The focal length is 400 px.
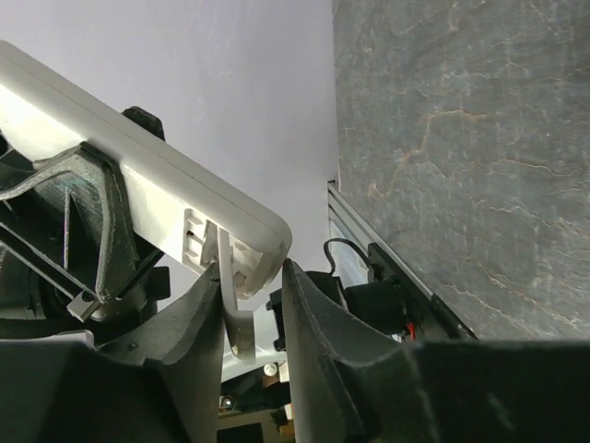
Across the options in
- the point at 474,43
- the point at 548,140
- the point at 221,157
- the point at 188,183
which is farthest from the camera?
the point at 221,157

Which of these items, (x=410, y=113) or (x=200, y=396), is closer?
(x=200, y=396)

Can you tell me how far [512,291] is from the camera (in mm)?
300

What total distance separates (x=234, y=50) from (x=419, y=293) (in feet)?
1.47

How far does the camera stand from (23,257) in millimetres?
189

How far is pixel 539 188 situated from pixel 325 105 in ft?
1.53

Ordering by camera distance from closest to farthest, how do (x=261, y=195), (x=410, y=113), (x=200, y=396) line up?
(x=200, y=396) < (x=410, y=113) < (x=261, y=195)

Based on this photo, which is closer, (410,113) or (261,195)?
(410,113)

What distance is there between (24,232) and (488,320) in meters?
0.33

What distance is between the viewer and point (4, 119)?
0.14m

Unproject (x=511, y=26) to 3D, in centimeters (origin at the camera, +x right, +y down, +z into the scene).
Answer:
(13.3, -12.1, 25.9)

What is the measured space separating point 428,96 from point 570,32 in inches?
5.71

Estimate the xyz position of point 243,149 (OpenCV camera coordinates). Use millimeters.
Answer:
(-89, -123, 682)

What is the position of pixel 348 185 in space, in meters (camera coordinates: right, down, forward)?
(0.081, -0.055, 0.626)

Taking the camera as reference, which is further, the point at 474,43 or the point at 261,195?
the point at 261,195

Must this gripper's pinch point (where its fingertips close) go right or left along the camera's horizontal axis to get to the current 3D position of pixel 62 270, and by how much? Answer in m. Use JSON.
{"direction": "left", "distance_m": 0.092}

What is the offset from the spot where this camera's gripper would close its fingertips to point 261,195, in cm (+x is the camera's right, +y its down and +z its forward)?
(-4.7, -6.6, 57.6)

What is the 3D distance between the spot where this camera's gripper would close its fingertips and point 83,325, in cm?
20.6

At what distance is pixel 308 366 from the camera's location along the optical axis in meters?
0.07

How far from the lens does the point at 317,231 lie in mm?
781

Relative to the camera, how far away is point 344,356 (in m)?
0.06

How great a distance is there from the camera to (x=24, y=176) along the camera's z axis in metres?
0.17

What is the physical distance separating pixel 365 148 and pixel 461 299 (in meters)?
0.24

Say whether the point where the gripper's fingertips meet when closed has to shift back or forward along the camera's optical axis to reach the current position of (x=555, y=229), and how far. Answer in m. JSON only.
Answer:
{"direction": "forward", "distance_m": 0.105}

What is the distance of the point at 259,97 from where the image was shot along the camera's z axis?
2.137ft

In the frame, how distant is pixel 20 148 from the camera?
155 mm
